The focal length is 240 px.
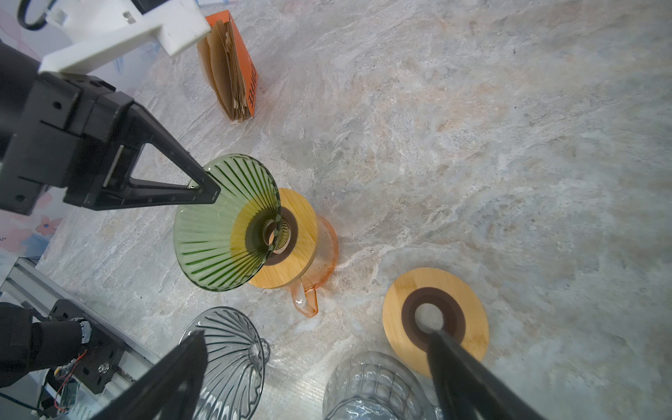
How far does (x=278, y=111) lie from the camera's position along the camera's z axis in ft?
1.440

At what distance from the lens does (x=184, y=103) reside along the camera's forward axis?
53.2 cm

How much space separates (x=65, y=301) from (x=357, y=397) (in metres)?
0.551

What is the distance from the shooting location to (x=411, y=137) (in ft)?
1.128

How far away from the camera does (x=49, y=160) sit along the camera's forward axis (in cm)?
12.0

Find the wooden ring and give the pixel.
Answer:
(304, 232)

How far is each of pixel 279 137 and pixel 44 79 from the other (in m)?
0.324

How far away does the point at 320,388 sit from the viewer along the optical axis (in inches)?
10.95

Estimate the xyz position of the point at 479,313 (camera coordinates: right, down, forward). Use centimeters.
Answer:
(16.0, 9.6, 23.4)

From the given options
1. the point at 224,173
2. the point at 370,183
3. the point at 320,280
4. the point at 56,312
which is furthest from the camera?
the point at 56,312

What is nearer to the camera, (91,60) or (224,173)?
(91,60)

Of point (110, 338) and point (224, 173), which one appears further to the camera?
point (110, 338)

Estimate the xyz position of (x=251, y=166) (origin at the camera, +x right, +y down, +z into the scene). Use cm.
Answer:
(-5.2, -3.1, 18.2)

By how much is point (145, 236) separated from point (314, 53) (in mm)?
456

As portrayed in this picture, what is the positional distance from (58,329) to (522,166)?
0.686 meters

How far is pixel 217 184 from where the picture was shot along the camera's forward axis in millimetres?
198

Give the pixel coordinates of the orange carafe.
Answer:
(327, 251)

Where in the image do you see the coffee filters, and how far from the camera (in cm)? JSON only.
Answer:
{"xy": [222, 69], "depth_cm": 40.2}

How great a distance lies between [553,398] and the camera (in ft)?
0.720

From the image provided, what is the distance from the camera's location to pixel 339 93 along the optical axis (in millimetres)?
409

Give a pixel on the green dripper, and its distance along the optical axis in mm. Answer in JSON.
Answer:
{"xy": [207, 240], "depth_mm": 200}
